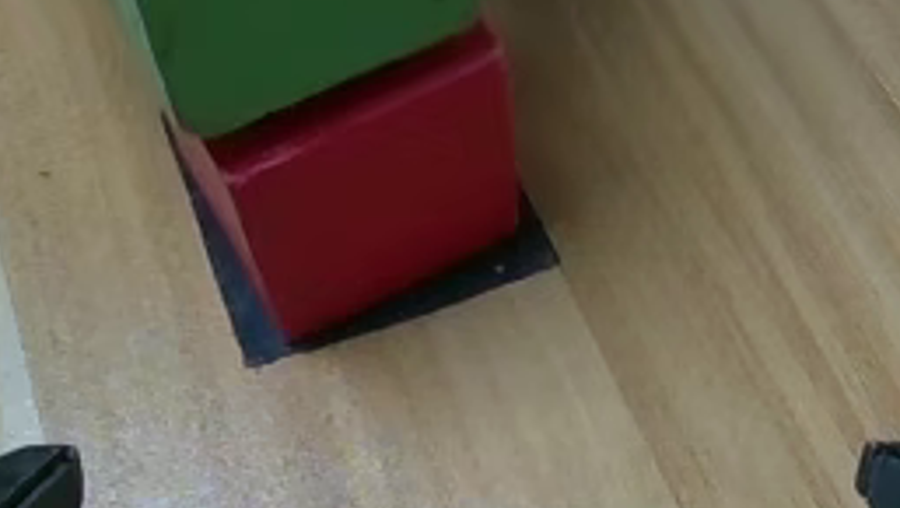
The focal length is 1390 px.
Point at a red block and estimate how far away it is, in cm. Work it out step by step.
Pixel: (372, 187)
Edge pixels: (230, 236), (512, 141)
Span in the image = √((512 - 230)² + (236 - 141)²) = 298 px
Physical span ≈ 4.1 cm
Depth = focal length × physical span / span in the image = 1390 × 4.1 / 298 = 19.1 cm
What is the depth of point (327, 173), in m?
0.18
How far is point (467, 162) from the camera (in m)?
0.19
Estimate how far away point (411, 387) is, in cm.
19.8
